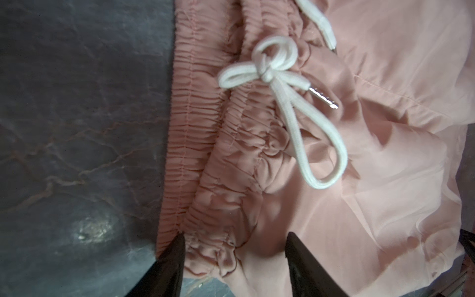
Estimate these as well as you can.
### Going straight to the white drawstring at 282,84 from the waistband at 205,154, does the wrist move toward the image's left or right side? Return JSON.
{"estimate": "right"}

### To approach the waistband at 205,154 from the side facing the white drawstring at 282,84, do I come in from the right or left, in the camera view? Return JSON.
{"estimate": "right"}

